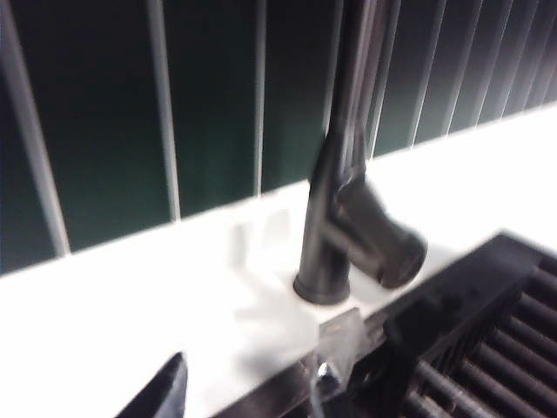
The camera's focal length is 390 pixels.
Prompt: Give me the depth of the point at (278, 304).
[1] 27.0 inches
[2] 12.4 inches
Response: 2

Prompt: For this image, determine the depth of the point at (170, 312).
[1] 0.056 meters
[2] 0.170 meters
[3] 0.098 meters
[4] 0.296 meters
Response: 4

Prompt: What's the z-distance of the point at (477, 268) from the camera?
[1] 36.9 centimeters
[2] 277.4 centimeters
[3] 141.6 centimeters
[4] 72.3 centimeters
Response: 1

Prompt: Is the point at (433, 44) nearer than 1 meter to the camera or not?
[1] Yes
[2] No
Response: 1

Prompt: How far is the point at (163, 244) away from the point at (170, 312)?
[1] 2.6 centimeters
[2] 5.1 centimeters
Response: 2

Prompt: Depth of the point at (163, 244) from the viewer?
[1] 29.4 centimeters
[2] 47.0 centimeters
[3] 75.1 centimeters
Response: 1

